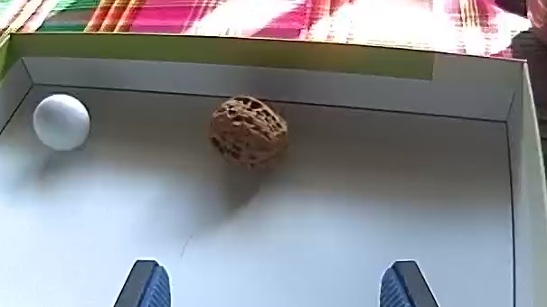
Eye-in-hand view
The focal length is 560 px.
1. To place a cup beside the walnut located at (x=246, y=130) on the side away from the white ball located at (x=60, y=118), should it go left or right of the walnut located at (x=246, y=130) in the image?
right
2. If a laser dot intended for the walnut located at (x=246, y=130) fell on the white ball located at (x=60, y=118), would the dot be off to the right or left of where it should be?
left
